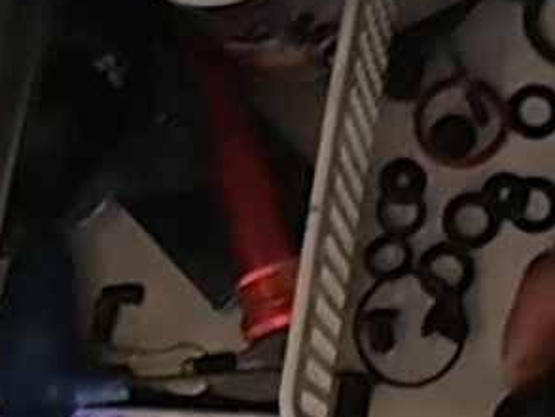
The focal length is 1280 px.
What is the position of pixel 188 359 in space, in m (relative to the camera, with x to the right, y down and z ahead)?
(-0.034, 0.057, 0.494)

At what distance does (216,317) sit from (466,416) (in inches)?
4.24

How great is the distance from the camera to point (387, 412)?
1.462ft

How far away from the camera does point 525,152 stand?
1.513ft

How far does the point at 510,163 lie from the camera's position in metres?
0.461

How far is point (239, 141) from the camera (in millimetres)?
468

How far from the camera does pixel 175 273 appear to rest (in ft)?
1.633

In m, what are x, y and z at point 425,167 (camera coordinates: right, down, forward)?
(0.054, -0.015, 0.468)

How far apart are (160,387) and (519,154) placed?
6.32 inches

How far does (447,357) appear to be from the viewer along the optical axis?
44.8cm

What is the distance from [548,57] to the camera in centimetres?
46.8

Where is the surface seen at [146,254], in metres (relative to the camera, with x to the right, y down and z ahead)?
(-0.050, 0.018, 0.500)

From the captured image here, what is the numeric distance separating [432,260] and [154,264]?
0.111 metres

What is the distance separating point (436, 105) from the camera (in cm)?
46.8

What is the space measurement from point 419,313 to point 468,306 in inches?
0.70

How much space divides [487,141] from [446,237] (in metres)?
0.039

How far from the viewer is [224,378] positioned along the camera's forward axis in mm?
490

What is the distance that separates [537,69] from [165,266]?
16.0 cm
